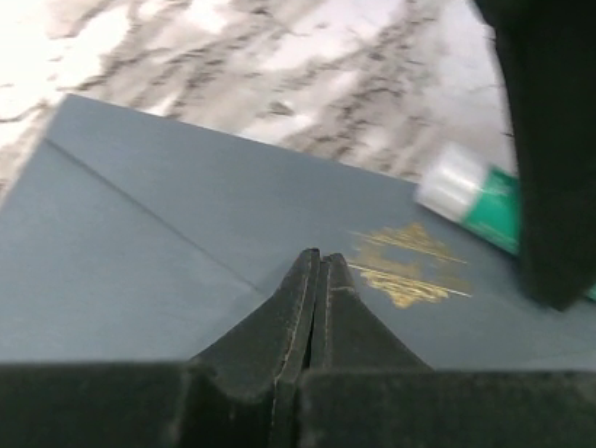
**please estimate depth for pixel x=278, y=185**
Around 16.6 cm.

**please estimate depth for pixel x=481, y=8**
Around 10.3 cm.

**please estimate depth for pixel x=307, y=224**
Around 16.1 cm.

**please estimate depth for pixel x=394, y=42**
Around 19.7 cm.

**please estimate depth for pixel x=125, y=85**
Around 17.9 cm.

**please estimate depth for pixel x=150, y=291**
Around 14.9 cm.

